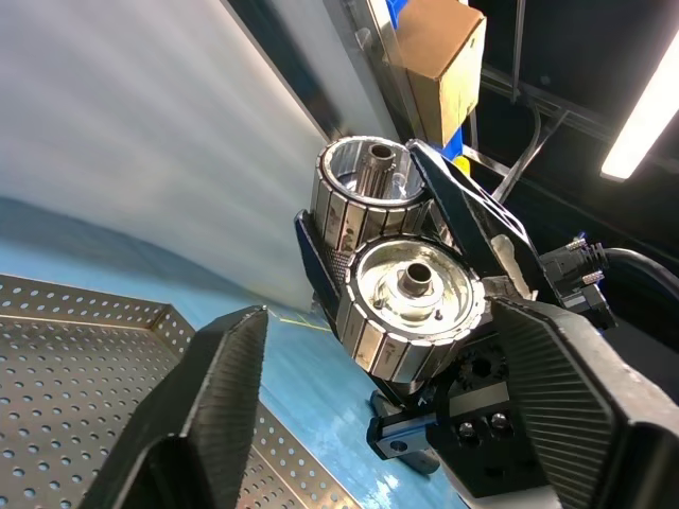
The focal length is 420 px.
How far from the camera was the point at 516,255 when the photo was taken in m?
0.115

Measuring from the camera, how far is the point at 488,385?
0.416 ft

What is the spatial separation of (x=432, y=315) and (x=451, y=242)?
28 mm

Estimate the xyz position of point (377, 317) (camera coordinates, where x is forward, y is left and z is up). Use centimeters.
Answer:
(10.0, -1.0, -1.4)

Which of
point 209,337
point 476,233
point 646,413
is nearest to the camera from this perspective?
point 646,413

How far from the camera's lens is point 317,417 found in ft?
1.954

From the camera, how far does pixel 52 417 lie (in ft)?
0.965

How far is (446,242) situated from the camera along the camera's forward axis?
0.399 ft

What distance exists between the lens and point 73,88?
0.525m

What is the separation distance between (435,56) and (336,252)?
47.6 cm

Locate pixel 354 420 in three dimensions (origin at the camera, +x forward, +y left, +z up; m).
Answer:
(0.669, -0.033, -0.261)

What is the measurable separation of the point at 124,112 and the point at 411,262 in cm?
61.3

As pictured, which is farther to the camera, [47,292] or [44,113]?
[44,113]

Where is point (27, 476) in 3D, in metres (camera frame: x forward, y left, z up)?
(0.249, 0.185, -0.132)

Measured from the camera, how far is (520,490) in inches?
4.67

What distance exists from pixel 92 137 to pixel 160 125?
0.101m

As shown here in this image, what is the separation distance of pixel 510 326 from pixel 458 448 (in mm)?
43

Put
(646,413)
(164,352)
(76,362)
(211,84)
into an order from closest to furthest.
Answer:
(646,413), (76,362), (164,352), (211,84)

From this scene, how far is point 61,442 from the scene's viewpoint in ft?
0.926

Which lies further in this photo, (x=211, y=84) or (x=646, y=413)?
(x=211, y=84)

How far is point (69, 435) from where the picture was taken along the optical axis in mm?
291

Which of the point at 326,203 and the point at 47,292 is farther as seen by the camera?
the point at 47,292
